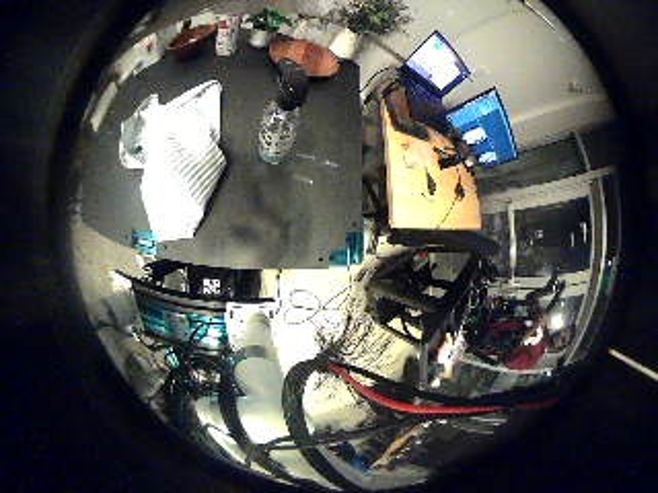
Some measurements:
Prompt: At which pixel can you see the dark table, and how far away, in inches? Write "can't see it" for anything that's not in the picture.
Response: (268,216), 12.3 inches

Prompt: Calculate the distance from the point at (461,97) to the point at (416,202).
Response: Approx. 28.8 inches

